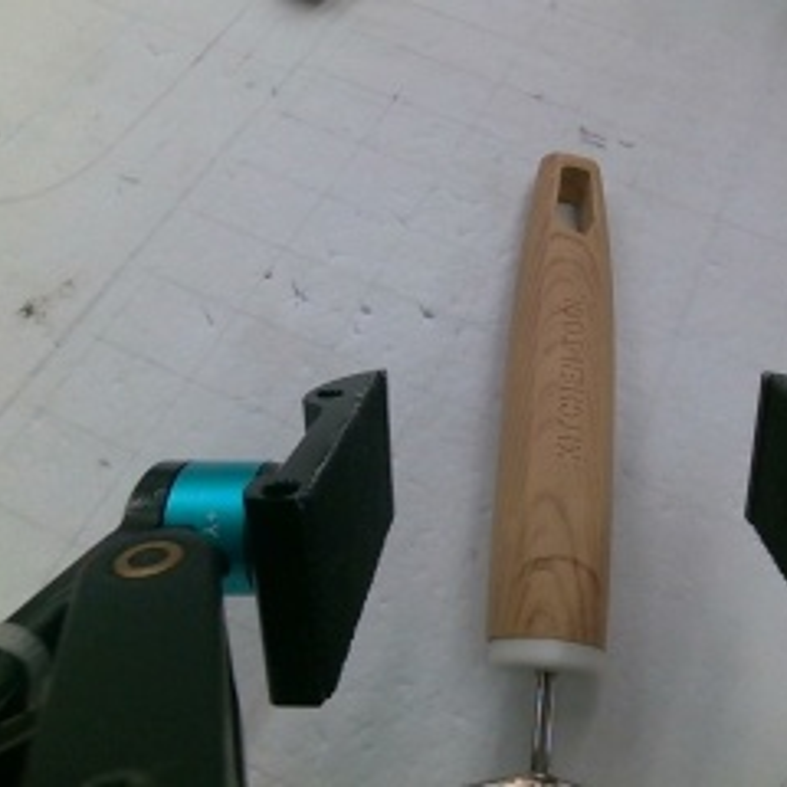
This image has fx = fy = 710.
Q1. Teleop here, how wide is the pale wooden handle so I can set the jaws (centimetres)?
A1. 2.2 centimetres

